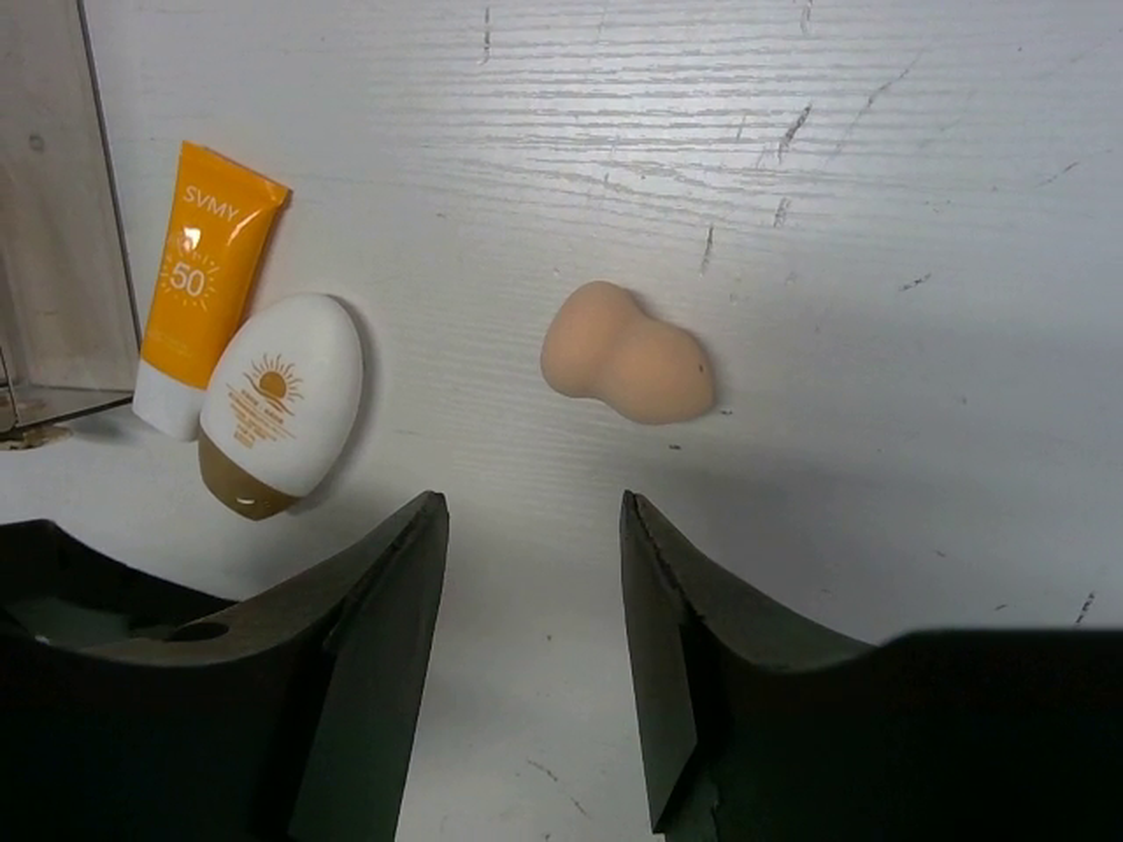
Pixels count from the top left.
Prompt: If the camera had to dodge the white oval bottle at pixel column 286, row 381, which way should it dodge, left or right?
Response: right

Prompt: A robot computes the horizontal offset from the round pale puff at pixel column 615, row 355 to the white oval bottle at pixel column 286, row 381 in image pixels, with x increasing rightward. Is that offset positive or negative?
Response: negative

